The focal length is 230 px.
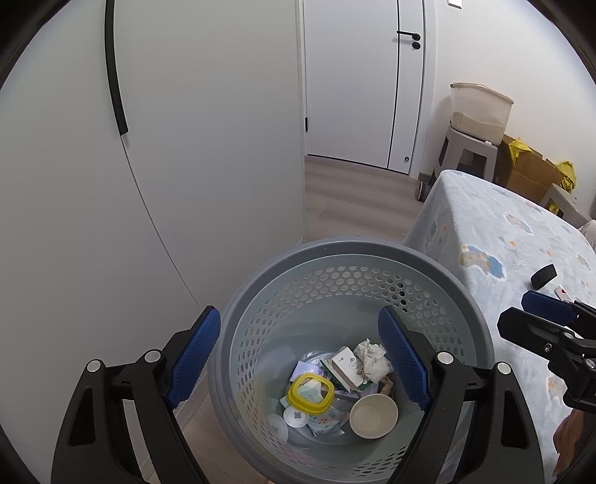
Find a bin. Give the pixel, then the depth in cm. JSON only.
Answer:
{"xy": [473, 123], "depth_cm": 75.4}

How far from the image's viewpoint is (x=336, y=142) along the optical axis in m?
1.489

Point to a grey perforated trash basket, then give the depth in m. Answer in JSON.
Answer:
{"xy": [261, 283], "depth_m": 0.230}

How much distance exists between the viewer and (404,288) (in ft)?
0.867

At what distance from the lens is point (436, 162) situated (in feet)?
4.056

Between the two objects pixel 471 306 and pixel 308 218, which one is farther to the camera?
pixel 308 218

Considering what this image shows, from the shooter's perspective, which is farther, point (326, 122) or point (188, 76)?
point (326, 122)

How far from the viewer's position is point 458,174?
459mm

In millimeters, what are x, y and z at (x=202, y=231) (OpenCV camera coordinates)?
(-179, -43, 400)

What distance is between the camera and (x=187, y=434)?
440mm

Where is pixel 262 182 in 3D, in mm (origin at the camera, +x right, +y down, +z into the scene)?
(-89, -173, 530)

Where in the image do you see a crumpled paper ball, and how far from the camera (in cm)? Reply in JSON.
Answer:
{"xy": [371, 356], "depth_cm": 31.6}

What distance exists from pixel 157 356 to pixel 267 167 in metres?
0.524

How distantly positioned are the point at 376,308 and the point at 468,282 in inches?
5.36

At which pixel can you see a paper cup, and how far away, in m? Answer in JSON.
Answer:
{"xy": [374, 415], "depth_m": 0.263}

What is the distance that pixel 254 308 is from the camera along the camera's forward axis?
23.0 centimetres

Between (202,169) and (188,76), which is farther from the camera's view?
(202,169)

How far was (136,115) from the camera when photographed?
19.8 centimetres

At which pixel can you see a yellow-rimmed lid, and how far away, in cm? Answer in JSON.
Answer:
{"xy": [311, 395], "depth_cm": 31.1}

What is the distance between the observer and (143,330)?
313 mm

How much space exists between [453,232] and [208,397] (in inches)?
28.30

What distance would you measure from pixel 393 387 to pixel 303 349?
0.560 feet

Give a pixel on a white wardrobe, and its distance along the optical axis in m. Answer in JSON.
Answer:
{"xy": [168, 149], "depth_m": 0.270}
